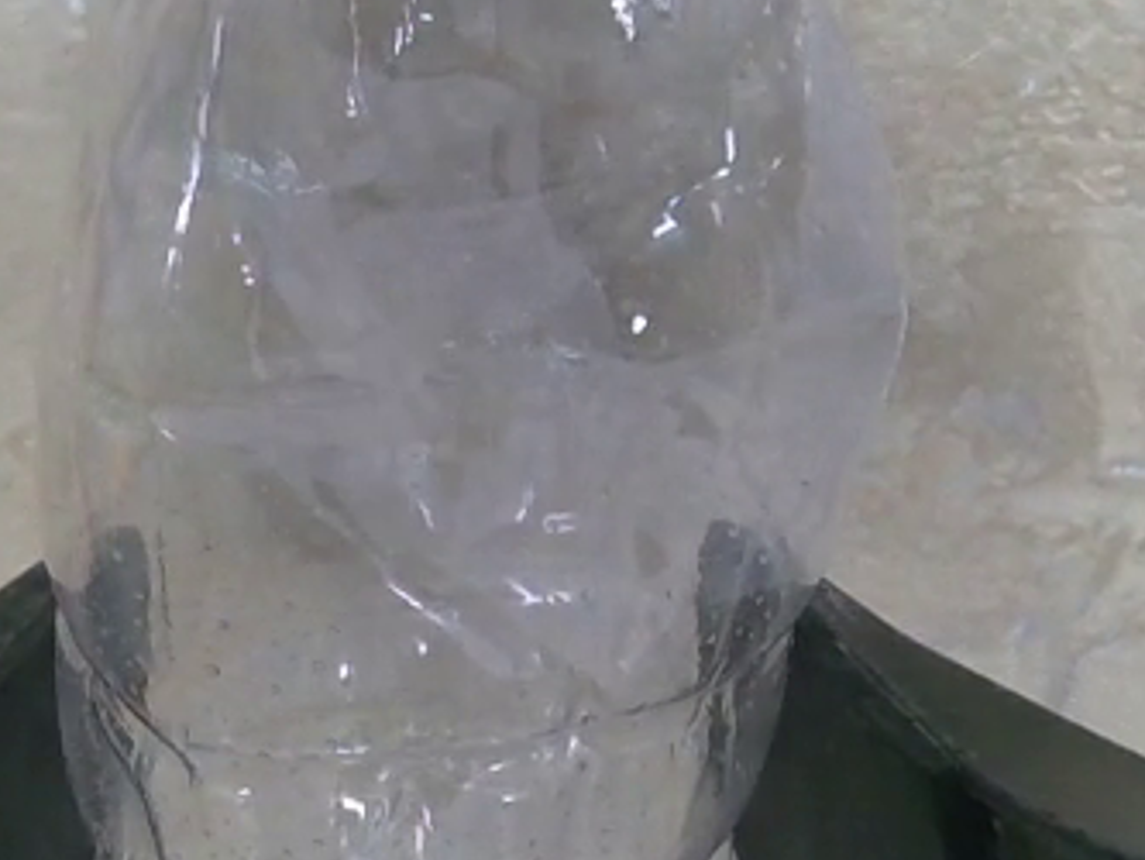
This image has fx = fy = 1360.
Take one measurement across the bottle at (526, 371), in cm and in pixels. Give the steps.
Real size ≈ 9.9 cm
Edges: (73, 371), (888, 371)
Apparent size = 888 - 73 = 815 px
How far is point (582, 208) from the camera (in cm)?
14.5
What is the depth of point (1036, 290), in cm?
16.1
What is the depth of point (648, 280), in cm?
15.0
